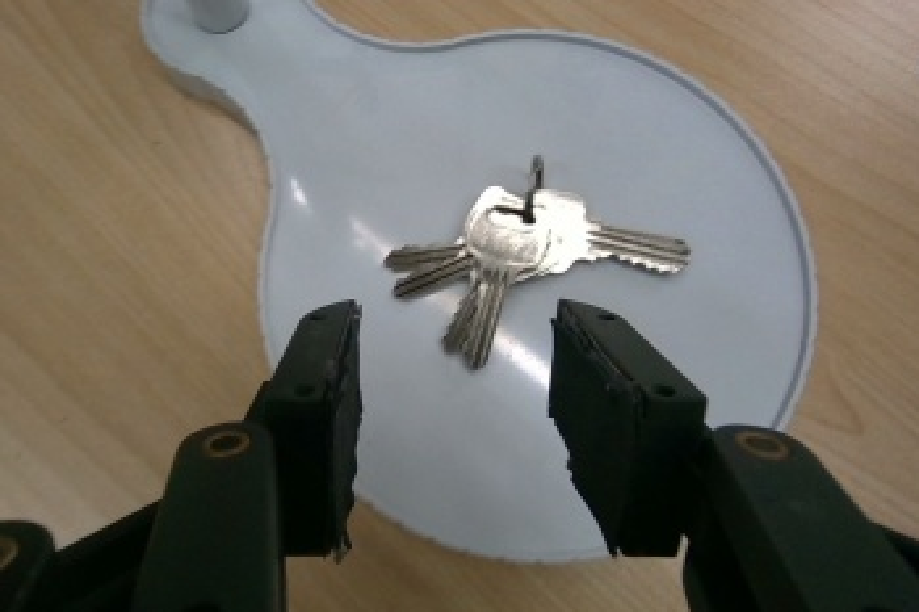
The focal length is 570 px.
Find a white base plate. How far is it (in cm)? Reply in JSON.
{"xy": [400, 124], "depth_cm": 19.1}
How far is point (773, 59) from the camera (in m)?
0.199
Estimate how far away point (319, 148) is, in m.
0.190
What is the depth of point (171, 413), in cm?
18.6
